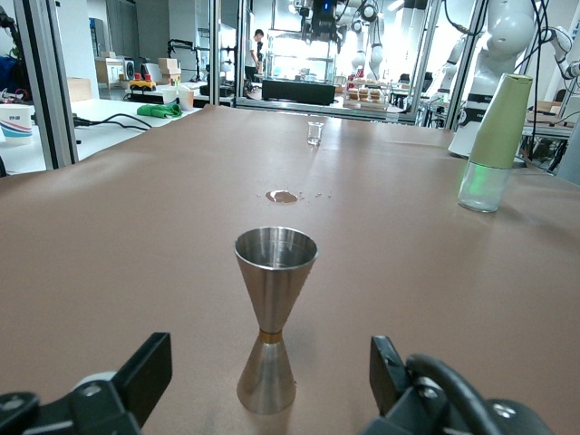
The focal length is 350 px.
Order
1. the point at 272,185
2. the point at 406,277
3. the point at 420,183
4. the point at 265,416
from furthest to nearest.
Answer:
the point at 420,183, the point at 272,185, the point at 406,277, the point at 265,416

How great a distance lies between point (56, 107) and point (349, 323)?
601 millimetres

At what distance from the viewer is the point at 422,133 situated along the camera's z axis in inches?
58.72

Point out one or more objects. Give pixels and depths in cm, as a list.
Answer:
- steel jigger (275,317): 20.8 cm

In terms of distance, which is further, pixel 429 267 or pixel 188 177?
pixel 188 177

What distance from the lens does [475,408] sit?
0.305 ft

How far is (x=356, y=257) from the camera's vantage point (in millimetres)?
439

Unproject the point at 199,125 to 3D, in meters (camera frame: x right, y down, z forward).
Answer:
(-0.321, -0.331, 1.210)

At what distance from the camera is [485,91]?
1003 mm

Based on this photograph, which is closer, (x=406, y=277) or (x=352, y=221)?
(x=406, y=277)

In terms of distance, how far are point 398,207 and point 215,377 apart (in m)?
0.459

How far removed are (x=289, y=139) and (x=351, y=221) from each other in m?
0.647

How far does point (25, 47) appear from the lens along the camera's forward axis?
55.2 cm

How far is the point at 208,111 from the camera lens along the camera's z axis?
1541 millimetres

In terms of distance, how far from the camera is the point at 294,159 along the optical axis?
876 mm

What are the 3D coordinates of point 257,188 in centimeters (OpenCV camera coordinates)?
(-6.5, -6.2, 65.0)

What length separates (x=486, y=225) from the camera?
0.581 m

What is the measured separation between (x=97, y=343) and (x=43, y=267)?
14.1 centimetres
